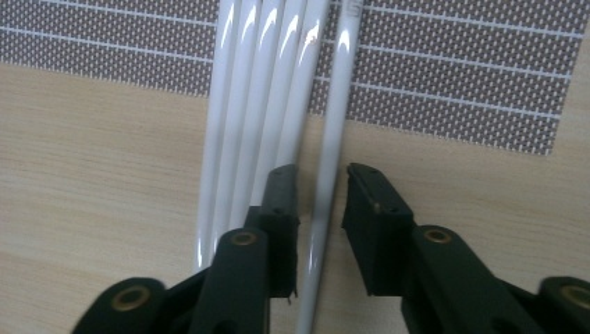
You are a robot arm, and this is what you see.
Tell me the distance from the camera to the point at (x=329, y=57). Roughly is fine.
Answer: 11 centimeters.
Tell me the distance from the camera to the point at (x=523, y=114). Roughly is fine.
Answer: 10 centimeters.
Tell me the distance from the camera to the point at (x=585, y=128). Roughly is fine.
Answer: 10 centimeters.
Tell me the distance from the camera to the point at (x=426, y=109). Roughly is fine.
Answer: 10 centimeters.
Tell me the distance from the camera to the point at (x=144, y=262). Roughly is fine.
Answer: 13 centimeters.
Tell me the distance from the camera to the point at (x=423, y=138). Roughly is fine.
Answer: 11 centimeters.
the point at (x=27, y=160) further than 6.9 centimeters from cam
(yes/no)
Answer: Yes.
Can you estimate how far the point at (x=27, y=160) is from the point at (x=523, y=114)? Roughly is fine.
Answer: 19 centimeters.
